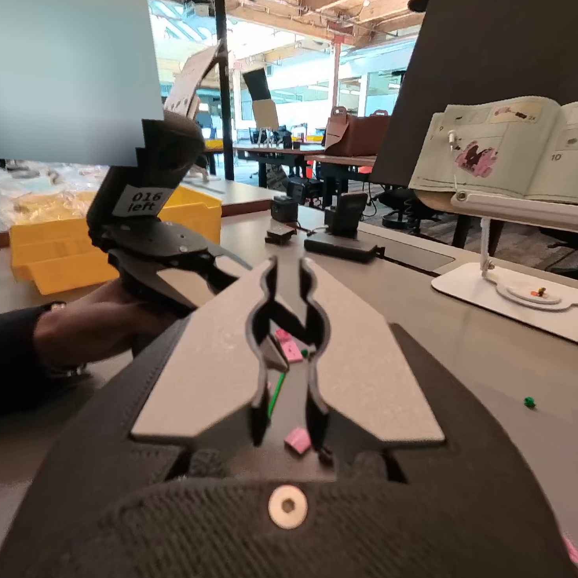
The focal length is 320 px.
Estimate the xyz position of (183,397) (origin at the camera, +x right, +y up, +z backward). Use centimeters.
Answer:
(-2.4, -2.5, -7.2)

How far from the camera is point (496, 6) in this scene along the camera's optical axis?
37.8cm

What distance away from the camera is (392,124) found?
455 millimetres

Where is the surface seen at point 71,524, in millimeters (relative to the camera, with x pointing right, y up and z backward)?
(-35, -38, -51)

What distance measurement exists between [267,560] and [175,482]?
0.063 feet

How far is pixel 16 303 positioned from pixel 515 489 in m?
0.533

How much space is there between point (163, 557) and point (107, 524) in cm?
1.1

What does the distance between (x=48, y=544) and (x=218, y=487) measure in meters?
0.027

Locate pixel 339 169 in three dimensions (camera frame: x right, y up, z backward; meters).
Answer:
(0.376, 0.902, -2.366)

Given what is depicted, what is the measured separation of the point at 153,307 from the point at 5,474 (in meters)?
0.144

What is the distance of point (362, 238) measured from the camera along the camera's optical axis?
69.1 cm

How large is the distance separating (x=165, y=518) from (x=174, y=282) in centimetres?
16.6

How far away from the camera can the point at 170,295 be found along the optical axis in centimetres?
18.9

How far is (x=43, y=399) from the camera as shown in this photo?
10.40 inches

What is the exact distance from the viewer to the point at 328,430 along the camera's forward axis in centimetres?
7.2

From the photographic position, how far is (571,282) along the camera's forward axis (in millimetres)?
497

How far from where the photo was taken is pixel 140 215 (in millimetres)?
246

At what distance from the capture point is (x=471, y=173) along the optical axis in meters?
0.377
